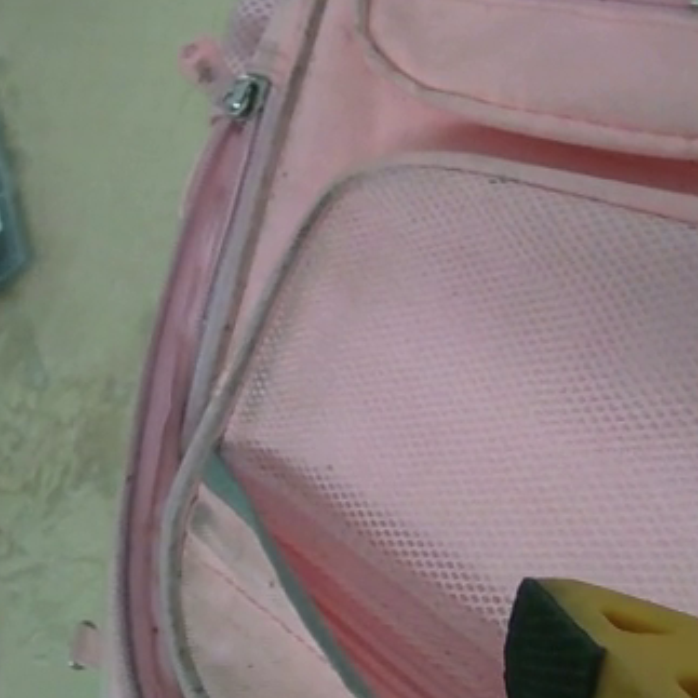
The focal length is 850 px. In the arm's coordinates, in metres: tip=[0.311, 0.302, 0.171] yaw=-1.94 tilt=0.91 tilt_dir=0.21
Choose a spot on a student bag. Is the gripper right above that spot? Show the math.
Student bag: at (593, 450)
Where the gripper would land: (511, 582)
Error right in the picture ~ 0.016 m
Error up in the picture ~ 0.025 m
Picture right, in the arm's axes = (cos(yaw), sin(yaw)) = (cos(-1.94), sin(-1.94)) = (-0.361, -0.933)
Picture up, in the arm's axes = (-sin(yaw), cos(yaw)) = (0.933, -0.361)
Move = error right * picture right + error up * picture up = 0.016 * (-0.361, -0.933) + 0.025 * (0.933, -0.361) = (0.018, -0.024) m
Goal = tip + move = (0.311, 0.302) + (0.018, -0.024) = (0.329, 0.278) m
Distance to move = sqrt(0.018**2 + (-0.024)**2) = 0.030 m
Lined up (within 0.02 m)? 0.030 >= 0.02, so no
